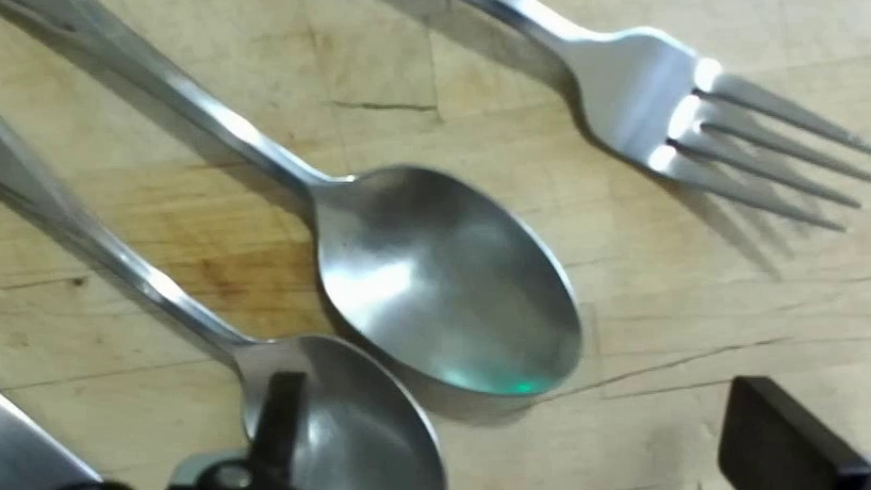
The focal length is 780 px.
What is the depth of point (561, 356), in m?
0.171
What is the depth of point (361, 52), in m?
0.176
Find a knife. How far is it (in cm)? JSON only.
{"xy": [2, 450], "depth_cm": 18.3}
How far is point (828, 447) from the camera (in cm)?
12.6
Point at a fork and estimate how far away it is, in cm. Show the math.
Position in the image: (670, 109)
Opposite edges: (585, 122), (635, 28)
Size in pixels = √((635 - 585)² + (122 - 28)²) = 106 px
Real size ≈ 2.3 cm
Distance = focal length × real size / size in pixels = 780 × 2.3 / 106 = 16.9 cm
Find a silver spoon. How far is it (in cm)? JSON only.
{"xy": [442, 276], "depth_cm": 17.3}
